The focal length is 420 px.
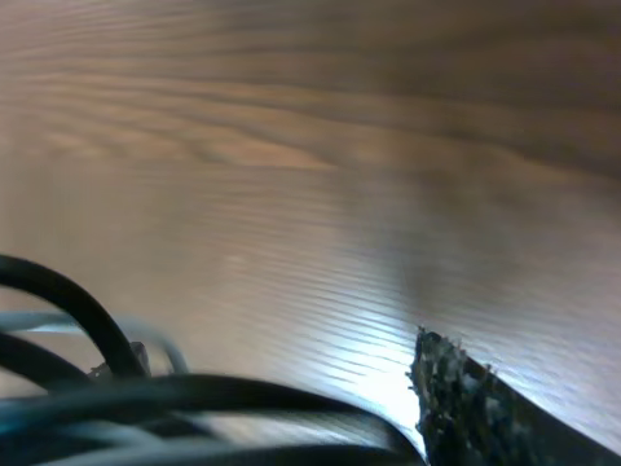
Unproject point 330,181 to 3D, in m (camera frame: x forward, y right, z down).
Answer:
(0.206, 0.009, -0.025)

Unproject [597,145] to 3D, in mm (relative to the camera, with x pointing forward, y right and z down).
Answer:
(153, 98, -30)

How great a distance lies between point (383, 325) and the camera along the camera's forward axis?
0.19 meters

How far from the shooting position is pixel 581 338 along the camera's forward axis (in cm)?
15.6

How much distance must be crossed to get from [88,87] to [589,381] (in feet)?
1.17

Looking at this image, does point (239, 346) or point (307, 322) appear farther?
point (239, 346)

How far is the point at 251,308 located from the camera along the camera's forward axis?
23.1 cm

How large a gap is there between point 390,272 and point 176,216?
0.469 feet

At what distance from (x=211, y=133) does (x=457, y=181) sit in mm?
142

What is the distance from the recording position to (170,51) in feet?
0.87

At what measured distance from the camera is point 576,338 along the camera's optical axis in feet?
0.51

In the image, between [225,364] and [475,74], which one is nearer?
[475,74]

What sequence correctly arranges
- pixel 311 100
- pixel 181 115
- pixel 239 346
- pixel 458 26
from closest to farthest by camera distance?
1. pixel 458 26
2. pixel 311 100
3. pixel 239 346
4. pixel 181 115

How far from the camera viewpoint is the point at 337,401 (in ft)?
0.67

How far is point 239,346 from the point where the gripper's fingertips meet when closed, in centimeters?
14.8

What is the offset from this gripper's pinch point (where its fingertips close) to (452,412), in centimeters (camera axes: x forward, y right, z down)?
(-2.0, 3.3, -0.3)

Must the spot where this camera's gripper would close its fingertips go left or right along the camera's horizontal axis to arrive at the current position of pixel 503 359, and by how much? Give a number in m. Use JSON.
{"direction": "right", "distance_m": 0.083}

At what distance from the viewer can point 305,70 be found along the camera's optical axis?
0.698 ft

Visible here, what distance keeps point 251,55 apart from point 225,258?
0.378 ft

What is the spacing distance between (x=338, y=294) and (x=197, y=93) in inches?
5.88

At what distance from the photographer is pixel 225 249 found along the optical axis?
0.790 feet

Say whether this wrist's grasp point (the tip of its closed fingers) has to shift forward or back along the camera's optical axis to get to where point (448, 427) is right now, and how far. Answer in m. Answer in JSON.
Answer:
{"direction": "back", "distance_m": 0.019}

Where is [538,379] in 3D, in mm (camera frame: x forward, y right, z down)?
(163, 84, 54)

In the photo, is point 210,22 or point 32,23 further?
point 32,23

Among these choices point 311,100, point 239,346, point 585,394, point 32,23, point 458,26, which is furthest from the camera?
point 32,23

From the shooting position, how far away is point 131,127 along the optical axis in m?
0.29

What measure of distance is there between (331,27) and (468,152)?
0.298 feet
